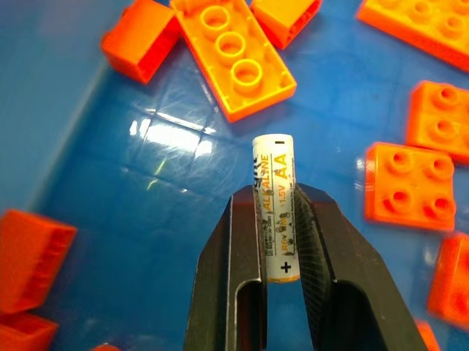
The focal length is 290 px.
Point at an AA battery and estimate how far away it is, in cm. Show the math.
Pixel: (276, 205)
Edges: (272, 134), (278, 281)
Span in the image = √((278 − 272)² + (281 − 134)²) = 147 px
Actual span ≈ 4.9 cm
Distance from the camera = focal length × actual span ÷ span in the image = 290 × 4.9 ÷ 147 = 9.7 cm
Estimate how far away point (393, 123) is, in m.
0.133
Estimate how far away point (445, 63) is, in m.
0.144
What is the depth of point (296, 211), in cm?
9.3
